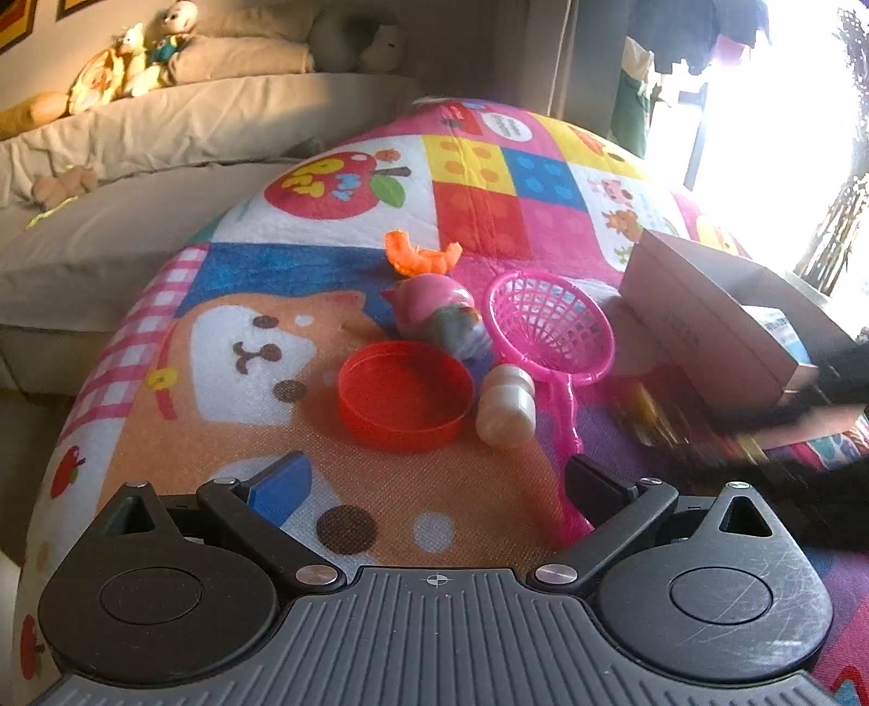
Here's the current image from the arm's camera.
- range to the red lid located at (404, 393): 19.6cm
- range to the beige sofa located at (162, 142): 87.7cm
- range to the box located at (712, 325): 22.3cm
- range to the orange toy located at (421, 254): 29.3cm
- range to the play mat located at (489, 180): 40.8cm
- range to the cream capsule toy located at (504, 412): 16.7cm
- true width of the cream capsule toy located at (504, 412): 2.5cm
